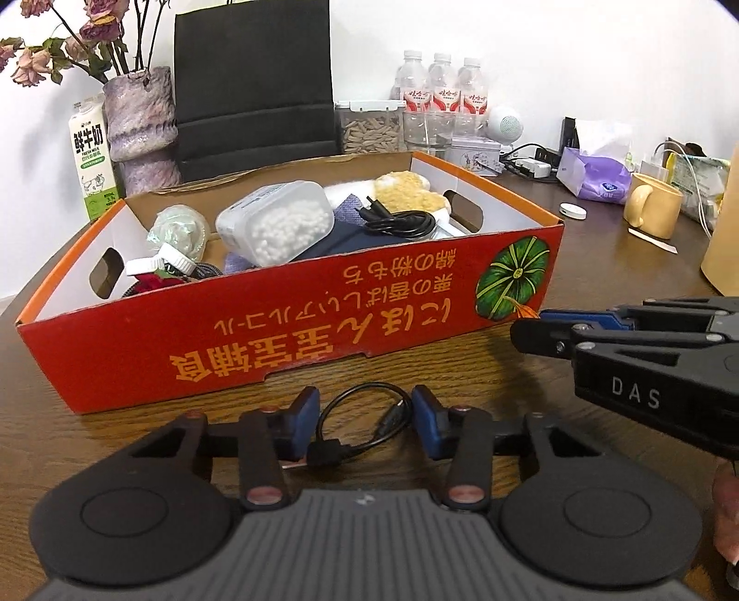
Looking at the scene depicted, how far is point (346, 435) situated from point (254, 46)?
54.7cm

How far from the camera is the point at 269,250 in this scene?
21.9 cm

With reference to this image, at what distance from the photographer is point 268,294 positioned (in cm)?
15.0

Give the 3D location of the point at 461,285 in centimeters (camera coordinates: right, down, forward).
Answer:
(5.3, -1.4, 18.7)

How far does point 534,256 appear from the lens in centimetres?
19.4

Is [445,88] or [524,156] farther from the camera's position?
[524,156]

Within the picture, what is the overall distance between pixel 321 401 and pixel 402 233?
0.423 ft

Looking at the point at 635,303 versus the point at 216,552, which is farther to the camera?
the point at 635,303

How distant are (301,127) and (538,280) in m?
0.44

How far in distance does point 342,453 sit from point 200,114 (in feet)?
1.77

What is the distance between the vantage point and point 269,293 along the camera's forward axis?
5.90 inches

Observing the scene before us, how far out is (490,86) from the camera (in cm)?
58.8

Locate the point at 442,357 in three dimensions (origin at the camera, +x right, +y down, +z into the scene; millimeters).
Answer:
(45, 28, 200)

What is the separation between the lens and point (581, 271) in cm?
28.7

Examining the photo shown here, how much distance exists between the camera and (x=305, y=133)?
0.49m

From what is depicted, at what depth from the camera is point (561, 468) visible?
0.06 m

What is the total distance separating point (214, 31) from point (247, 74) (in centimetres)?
10.2

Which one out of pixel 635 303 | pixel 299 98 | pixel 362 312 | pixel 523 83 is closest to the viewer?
pixel 362 312

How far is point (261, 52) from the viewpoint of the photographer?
0.40 metres

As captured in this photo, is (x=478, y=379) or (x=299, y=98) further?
(x=299, y=98)

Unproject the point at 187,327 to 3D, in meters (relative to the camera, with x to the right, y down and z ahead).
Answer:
(-0.083, 0.008, 0.145)

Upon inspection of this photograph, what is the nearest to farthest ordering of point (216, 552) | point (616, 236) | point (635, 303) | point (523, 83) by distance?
point (216, 552) < point (635, 303) < point (616, 236) < point (523, 83)

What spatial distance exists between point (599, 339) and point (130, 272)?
0.885ft
